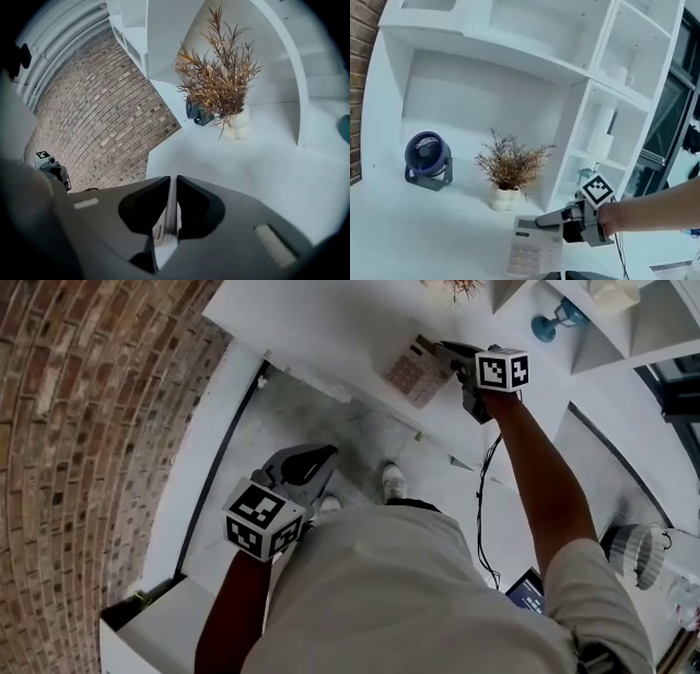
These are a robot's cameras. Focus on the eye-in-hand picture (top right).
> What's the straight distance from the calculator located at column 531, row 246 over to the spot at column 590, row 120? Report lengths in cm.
74.3 centimeters
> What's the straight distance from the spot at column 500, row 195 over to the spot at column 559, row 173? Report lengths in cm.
21.6 centimeters
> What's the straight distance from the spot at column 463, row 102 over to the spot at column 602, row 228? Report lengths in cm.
74.3 centimeters
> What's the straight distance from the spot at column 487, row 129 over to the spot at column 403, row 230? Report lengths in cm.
54.2 centimeters
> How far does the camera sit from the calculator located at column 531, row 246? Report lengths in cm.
33.0 centimeters
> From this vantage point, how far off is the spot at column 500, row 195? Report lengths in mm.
546 millimeters
